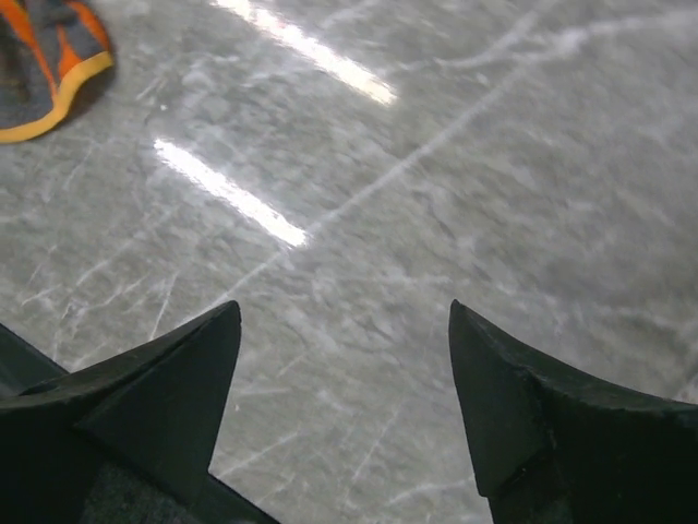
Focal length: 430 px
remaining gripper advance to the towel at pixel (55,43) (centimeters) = 22.5
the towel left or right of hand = left
